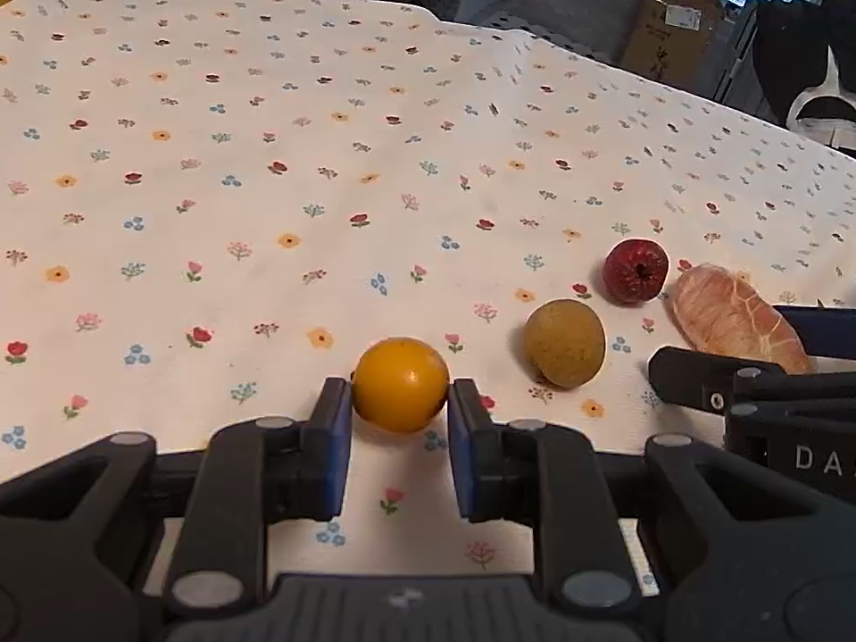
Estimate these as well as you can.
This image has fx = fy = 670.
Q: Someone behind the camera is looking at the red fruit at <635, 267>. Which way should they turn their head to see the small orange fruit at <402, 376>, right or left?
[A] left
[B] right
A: A
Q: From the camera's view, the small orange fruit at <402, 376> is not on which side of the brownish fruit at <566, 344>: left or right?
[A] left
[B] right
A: B
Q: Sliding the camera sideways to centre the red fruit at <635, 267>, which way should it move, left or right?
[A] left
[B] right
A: B
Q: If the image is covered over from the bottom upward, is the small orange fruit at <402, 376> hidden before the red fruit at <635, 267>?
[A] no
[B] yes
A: B
